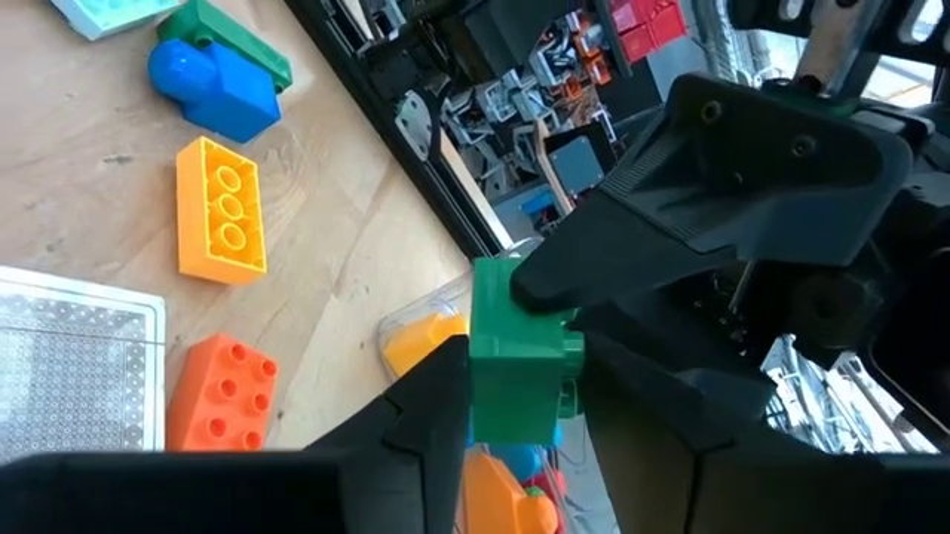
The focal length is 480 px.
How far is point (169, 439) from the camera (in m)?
0.174
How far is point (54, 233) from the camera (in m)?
0.173
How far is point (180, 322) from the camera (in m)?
0.204
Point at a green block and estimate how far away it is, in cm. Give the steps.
Location: (526, 353)
Edges: (469, 350), (582, 353)
Size in pixels = sqrt((582 - 469)^2 + (353 - 350)^2) = 113 px
Physical size ≈ 2.3 cm
Distance from the camera = focal length * physical size / size in pixels = 480 * 2.3 / 113 = 9.8 cm
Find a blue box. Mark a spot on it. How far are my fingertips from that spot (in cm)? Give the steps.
Where the fingertips would meet: pixel (524, 350), depth ≈ 10.9 cm
Blue box: pixel (218, 86), depth ≈ 24.0 cm
Ahead = object depth - fingertip depth = 24.0 - 10.9 = 13.1 cm
Right of the fingertips ≈ -14.2 cm
Down from the fingertips ≈ -11.1 cm
Distance = sqrt(ahead^2 + right^2 + down^2) = sqrt(13.1^2 + (-14.2)^2 + (-11.1)^2) = 22.3 cm
